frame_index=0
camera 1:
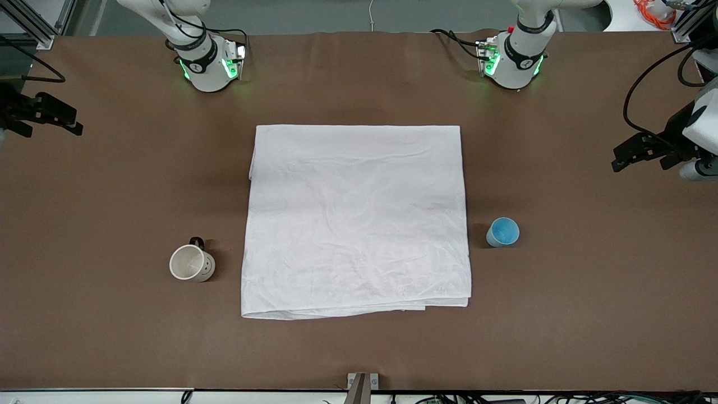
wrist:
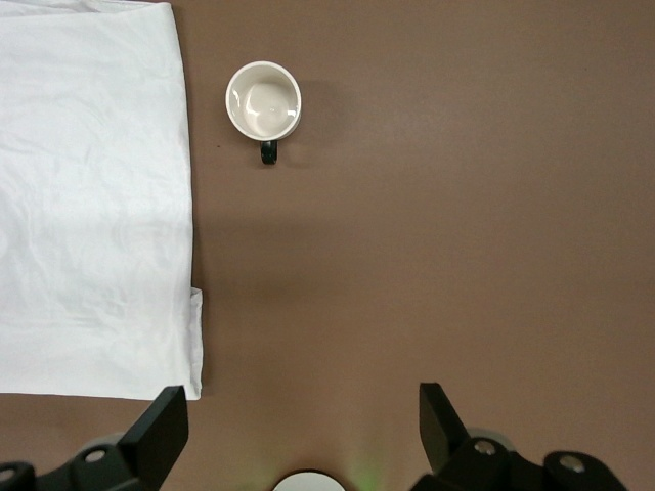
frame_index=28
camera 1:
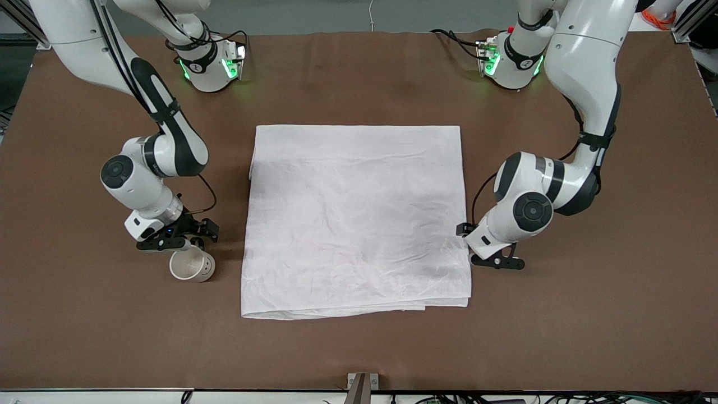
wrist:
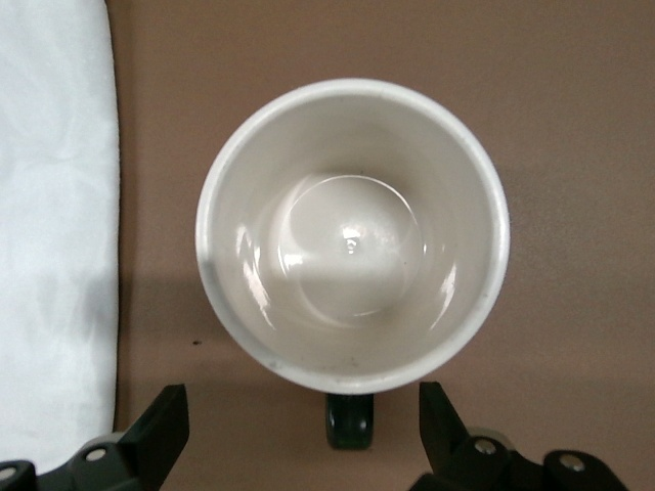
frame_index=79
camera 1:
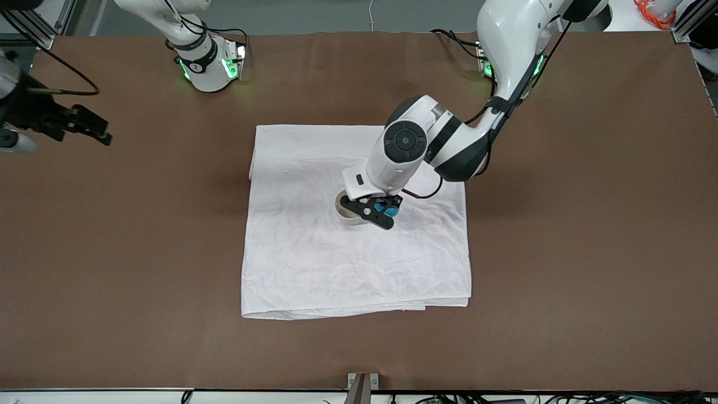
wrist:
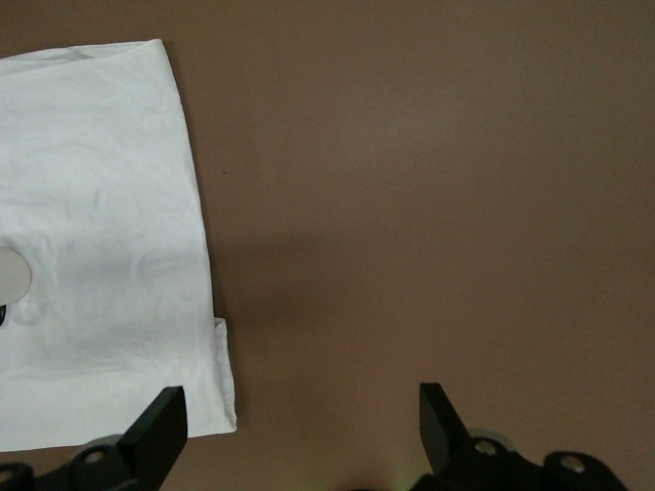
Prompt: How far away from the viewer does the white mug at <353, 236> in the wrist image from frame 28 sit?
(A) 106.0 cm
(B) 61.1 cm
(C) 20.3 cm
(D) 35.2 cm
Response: (C) 20.3 cm

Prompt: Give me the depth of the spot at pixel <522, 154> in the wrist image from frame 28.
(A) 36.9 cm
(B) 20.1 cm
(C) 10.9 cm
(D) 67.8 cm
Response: (B) 20.1 cm

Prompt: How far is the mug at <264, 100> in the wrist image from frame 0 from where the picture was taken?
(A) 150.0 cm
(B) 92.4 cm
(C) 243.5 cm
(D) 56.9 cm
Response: (D) 56.9 cm

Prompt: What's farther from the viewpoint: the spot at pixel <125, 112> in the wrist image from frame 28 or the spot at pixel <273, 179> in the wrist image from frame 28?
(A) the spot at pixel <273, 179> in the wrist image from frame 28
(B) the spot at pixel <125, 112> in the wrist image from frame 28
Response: (B) the spot at pixel <125, 112> in the wrist image from frame 28

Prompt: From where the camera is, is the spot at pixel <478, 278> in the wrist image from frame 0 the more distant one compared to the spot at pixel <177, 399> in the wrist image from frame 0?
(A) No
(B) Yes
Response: (B) Yes

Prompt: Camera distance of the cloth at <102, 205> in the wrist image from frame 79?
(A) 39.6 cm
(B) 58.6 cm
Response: (B) 58.6 cm

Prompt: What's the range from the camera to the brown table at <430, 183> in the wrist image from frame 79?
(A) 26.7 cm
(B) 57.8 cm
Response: (B) 57.8 cm

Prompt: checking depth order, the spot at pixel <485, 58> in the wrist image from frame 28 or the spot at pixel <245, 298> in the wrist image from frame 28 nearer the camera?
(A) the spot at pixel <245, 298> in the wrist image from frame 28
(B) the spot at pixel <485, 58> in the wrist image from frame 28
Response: (A) the spot at pixel <245, 298> in the wrist image from frame 28

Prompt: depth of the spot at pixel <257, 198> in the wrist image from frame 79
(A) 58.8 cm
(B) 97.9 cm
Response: (A) 58.8 cm

